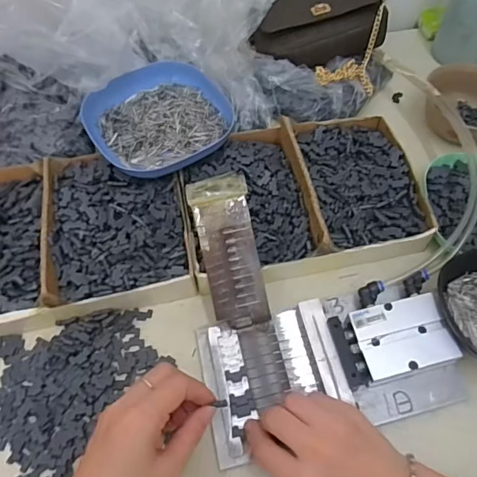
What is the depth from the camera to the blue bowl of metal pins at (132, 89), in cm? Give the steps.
Opposite edges: (97, 150), (220, 88)
True size parallel to the image plane ≈ 14.9 cm
Size in pixels = √((220 − 97)² + (150 − 88)²) = 138 px
Focal length ≈ 450 px
Depth = focal length × true size / size in pixels = 450 × 14.9 / 138 = 48.6 cm
